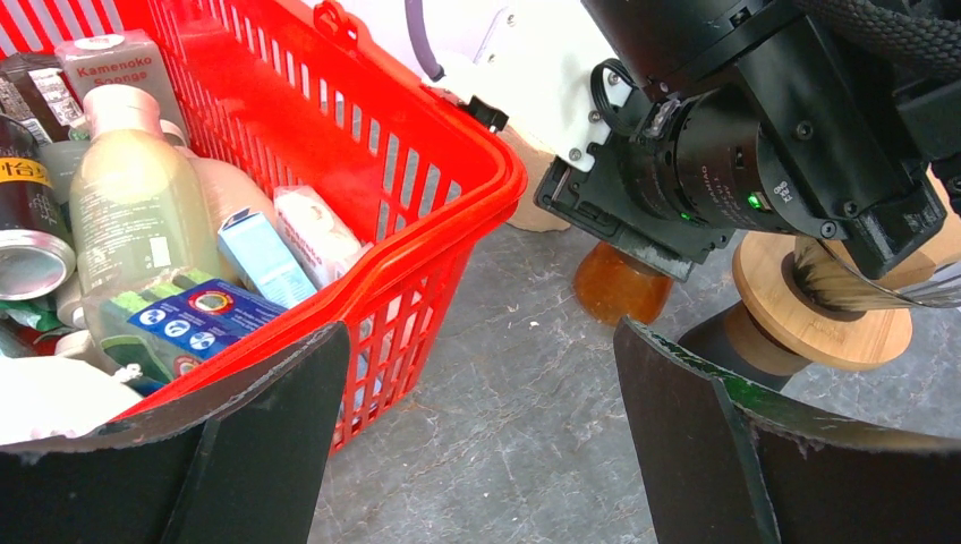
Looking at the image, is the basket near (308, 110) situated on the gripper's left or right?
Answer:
left
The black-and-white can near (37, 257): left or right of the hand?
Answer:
From what I can see, left.
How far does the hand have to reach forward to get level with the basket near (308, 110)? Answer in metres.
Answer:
Around 0.21 metres forward.
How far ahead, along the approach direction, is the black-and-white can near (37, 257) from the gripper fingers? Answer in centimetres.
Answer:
12 centimetres ahead.
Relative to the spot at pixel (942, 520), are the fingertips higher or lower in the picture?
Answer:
The fingertips are higher in the picture.
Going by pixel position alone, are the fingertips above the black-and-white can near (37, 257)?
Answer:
No.
